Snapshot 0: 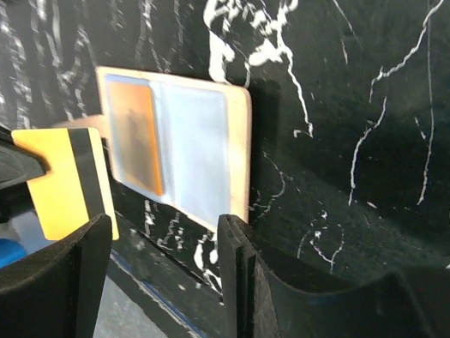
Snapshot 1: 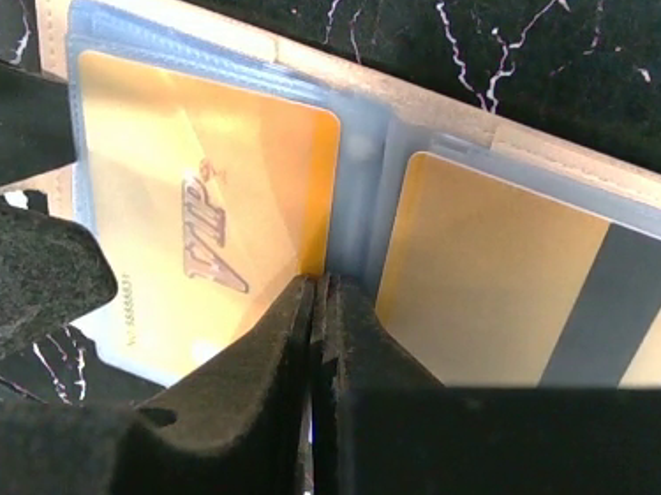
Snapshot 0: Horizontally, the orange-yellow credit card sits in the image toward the left.
